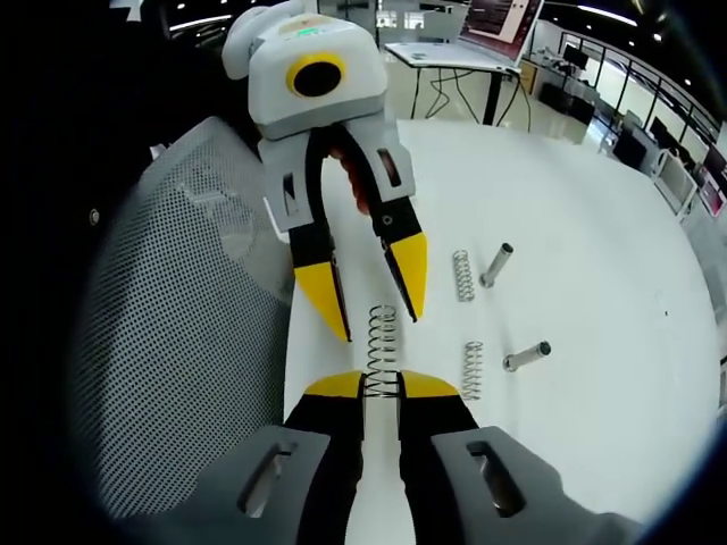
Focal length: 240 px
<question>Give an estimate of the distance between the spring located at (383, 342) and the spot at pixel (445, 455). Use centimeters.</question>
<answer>15.8</answer>
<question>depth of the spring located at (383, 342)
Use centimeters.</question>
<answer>20.2</answer>
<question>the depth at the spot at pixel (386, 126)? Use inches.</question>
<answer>4.8</answer>
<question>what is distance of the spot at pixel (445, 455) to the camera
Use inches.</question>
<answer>1.8</answer>
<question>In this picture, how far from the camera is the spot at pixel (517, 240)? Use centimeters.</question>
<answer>25.5</answer>
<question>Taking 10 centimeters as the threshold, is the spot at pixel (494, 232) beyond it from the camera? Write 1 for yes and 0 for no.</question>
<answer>1</answer>
